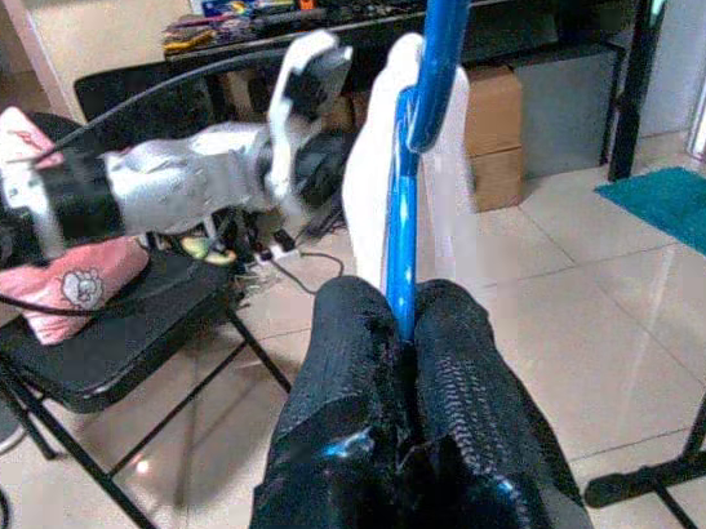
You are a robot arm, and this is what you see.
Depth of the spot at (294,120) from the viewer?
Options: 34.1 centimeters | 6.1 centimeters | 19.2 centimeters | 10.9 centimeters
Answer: 34.1 centimeters
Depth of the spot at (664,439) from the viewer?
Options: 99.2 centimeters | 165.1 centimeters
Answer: 99.2 centimeters
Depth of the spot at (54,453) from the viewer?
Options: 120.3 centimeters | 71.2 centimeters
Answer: 120.3 centimeters
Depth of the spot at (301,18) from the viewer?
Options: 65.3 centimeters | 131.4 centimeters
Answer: 131.4 centimeters
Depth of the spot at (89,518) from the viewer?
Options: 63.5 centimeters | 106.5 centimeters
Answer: 106.5 centimeters
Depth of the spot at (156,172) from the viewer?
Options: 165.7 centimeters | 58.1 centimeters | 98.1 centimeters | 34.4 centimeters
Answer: 34.4 centimeters
